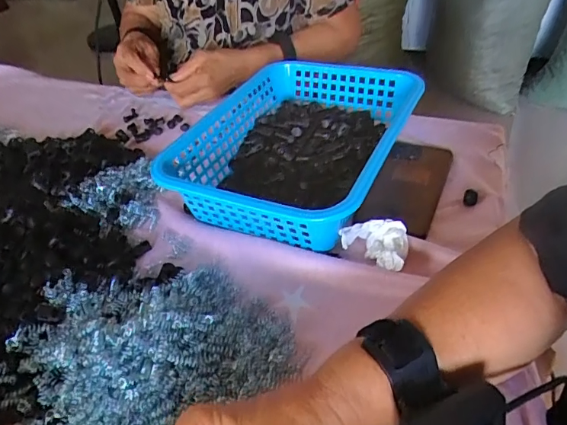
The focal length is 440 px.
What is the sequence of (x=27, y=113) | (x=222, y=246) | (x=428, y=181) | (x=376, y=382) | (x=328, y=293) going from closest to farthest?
(x=376, y=382) < (x=328, y=293) < (x=222, y=246) < (x=428, y=181) < (x=27, y=113)

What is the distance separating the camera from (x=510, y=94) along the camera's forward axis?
1523 mm

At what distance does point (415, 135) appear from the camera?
0.578 metres

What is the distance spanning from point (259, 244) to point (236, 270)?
3.7cm

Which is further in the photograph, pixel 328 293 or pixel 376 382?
pixel 328 293

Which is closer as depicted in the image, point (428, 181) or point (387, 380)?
point (387, 380)

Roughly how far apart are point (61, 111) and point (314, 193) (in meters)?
0.563

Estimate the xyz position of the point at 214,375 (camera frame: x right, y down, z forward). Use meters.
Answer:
(-0.052, 0.124, 0.331)

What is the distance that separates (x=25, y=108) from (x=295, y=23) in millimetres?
530

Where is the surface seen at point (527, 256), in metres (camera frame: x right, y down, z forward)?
(0.179, 0.032, 0.319)

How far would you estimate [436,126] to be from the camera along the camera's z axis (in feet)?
1.942

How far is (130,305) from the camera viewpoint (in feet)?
1.283

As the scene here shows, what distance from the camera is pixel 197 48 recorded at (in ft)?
2.664

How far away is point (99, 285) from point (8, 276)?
76 millimetres

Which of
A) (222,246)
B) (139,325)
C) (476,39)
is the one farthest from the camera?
(476,39)

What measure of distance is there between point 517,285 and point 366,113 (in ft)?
1.115

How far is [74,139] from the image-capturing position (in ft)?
2.048

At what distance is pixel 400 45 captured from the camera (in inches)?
75.82

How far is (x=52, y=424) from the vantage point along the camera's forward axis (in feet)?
1.044

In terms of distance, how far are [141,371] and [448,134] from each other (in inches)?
18.50

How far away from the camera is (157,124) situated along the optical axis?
0.675 meters

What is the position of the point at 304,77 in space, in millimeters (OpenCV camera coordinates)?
(30, -192, 620)

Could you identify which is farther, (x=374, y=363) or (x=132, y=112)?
(x=132, y=112)
